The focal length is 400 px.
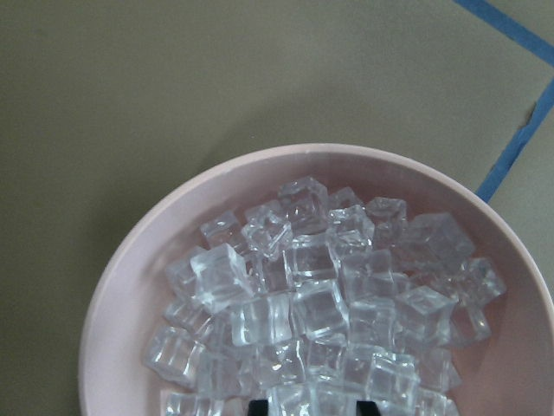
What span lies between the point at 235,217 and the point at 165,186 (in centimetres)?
6.5

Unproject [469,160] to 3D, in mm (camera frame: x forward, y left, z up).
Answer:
(254, -122, 29)

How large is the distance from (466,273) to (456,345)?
0.040 metres

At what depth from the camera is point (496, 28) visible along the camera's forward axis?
0.807 feet

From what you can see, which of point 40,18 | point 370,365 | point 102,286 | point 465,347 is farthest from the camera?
point 40,18

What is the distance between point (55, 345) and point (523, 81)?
348 mm

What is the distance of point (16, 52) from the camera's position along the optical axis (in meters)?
0.252

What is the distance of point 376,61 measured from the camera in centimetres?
24.9

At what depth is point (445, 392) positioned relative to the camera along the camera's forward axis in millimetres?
196

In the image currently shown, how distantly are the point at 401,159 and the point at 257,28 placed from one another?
0.475 feet

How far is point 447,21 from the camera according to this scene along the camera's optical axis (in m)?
0.246

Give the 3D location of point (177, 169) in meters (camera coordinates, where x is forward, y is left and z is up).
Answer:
(0.257, 0.064, 0.024)

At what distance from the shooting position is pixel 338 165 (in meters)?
0.176

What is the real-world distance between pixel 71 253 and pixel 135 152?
0.079 metres

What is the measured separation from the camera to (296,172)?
0.189m

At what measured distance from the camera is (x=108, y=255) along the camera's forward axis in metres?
0.263

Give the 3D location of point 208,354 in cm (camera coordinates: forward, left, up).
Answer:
(21.8, 3.8, -8.1)

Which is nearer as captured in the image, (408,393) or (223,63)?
(408,393)

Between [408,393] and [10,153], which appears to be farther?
[10,153]

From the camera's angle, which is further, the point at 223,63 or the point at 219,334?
the point at 223,63

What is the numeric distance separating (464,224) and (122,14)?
23.2 cm

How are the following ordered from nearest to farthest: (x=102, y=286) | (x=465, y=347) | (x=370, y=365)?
(x=102, y=286)
(x=370, y=365)
(x=465, y=347)

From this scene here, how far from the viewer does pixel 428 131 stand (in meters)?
0.253
